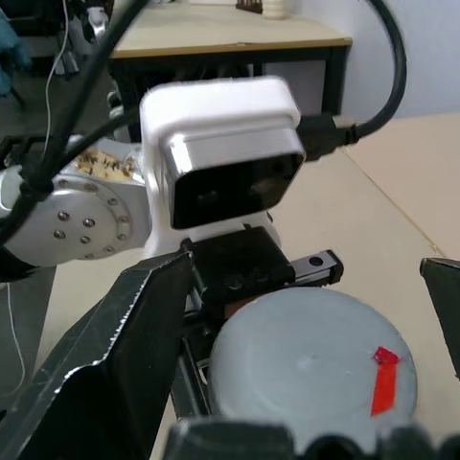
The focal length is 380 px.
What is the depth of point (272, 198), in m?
0.145
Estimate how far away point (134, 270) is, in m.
0.077
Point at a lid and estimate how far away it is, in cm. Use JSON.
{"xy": [311, 369], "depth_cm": 9.0}
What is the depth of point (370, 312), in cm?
10.4
